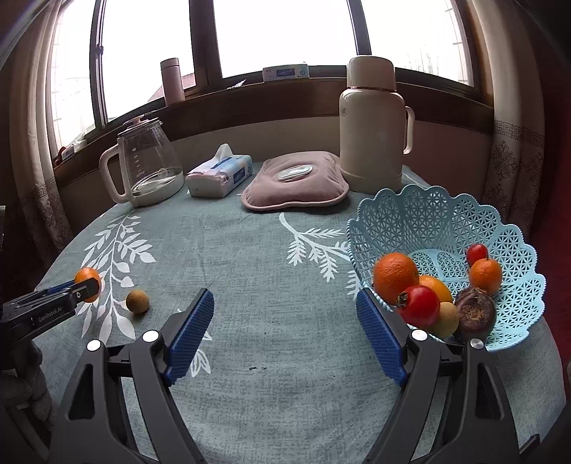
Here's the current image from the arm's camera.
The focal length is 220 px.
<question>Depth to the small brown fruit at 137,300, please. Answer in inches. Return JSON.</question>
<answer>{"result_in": 7.1}</answer>
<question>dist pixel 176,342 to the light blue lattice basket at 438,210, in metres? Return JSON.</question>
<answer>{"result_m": 0.288}</answer>
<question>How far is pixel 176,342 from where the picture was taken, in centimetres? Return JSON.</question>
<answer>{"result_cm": 6.9}</answer>
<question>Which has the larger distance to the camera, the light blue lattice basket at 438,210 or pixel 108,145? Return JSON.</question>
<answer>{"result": "pixel 108,145"}</answer>
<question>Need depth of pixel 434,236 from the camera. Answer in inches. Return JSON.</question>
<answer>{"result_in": 8.6}</answer>
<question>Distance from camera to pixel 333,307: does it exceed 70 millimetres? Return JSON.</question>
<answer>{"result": true}</answer>
